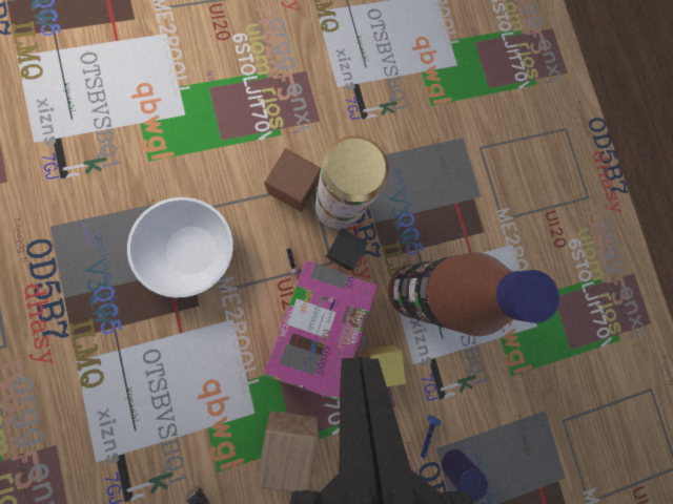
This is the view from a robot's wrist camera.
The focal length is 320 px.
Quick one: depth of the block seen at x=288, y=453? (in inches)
around 11.7 inches
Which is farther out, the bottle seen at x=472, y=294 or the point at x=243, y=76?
the point at x=243, y=76
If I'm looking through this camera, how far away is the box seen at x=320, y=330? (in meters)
around 0.315 meters
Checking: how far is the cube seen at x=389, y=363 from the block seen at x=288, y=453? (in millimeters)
around 126 millimeters
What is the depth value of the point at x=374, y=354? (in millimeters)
around 332 millimeters
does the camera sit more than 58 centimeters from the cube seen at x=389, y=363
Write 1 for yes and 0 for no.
0
